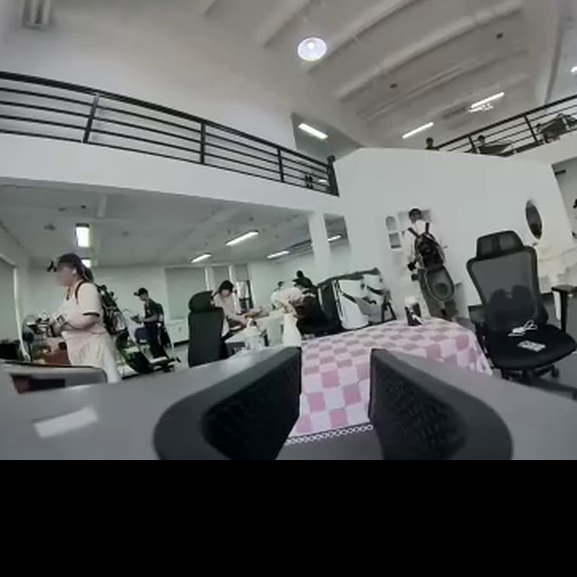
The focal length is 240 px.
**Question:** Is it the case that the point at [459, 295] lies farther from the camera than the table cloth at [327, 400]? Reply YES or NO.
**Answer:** YES

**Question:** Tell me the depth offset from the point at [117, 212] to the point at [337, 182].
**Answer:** Depth difference is 5.7 ft.

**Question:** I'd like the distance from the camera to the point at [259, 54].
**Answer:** I'd say 15.1 ft.

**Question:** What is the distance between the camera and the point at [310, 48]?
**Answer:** Close to 12.2 ft.

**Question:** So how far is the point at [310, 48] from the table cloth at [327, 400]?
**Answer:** Roughly 16.0 ft in a straight line.

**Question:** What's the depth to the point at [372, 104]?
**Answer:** I'd estimate 19.7 ft.

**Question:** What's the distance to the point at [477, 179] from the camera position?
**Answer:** Its depth is about 9.8 ft.

